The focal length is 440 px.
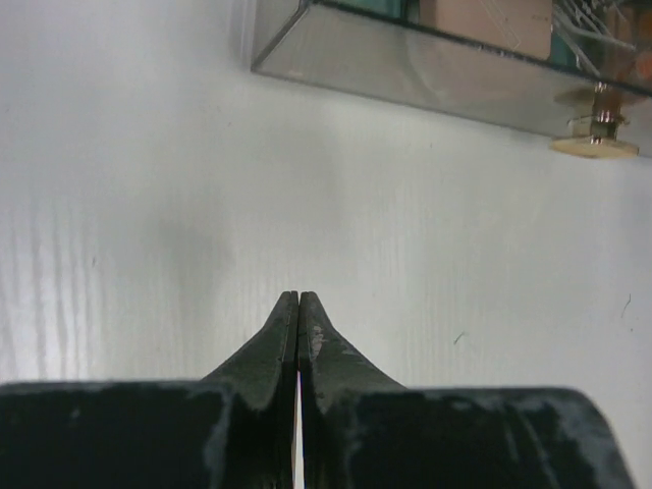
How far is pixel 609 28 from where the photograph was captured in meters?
0.22

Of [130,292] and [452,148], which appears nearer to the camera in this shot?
[130,292]

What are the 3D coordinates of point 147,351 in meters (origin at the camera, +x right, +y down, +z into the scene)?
(-0.077, 0.046, 0.184)

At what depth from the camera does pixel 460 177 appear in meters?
0.24

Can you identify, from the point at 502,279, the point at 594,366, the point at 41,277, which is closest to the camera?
the point at 41,277

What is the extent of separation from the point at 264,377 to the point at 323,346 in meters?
0.02

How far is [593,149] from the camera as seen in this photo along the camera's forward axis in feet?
0.73

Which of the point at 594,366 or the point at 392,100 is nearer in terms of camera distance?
the point at 392,100

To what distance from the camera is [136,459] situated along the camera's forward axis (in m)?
0.03

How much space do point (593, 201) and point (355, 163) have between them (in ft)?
0.54

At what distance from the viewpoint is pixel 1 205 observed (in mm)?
159

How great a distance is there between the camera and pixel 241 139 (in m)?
0.19

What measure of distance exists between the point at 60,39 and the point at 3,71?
0.078 feet

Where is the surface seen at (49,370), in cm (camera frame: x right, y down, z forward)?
(-11.1, 5.1, 17.0)

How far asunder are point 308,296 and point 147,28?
0.13 meters

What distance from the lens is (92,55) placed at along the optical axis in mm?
166

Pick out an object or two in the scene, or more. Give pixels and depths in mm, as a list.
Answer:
- gold knob (595,131): 207 mm

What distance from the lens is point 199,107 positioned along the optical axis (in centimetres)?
18.4
